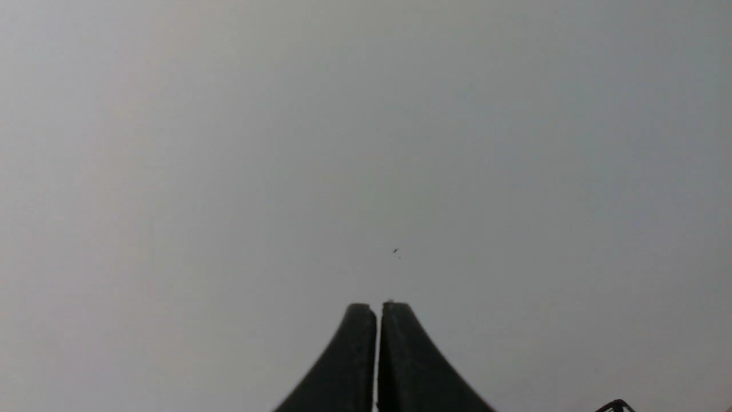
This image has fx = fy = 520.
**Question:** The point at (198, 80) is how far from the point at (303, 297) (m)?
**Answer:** approx. 0.183 m

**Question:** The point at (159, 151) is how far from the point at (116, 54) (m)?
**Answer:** approx. 0.066 m

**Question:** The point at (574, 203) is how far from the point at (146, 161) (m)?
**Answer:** approx. 0.366 m

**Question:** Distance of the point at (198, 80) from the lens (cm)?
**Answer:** approx. 35.5 cm

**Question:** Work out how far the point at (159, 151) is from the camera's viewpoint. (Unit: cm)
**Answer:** approx. 35.3 cm

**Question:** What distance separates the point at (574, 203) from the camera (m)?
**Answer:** approx. 0.481 m

